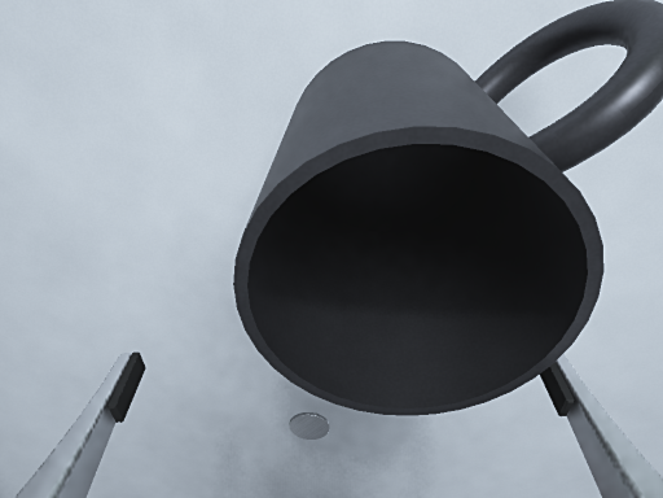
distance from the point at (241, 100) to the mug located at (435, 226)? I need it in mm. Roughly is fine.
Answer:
89
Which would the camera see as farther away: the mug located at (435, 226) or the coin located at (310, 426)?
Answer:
coin
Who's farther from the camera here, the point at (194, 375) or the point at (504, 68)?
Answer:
point at (194, 375)
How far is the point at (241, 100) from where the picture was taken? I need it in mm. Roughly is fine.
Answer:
164
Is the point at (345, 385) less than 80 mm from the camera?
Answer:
No.
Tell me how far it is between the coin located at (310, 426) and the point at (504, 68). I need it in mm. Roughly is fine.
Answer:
219
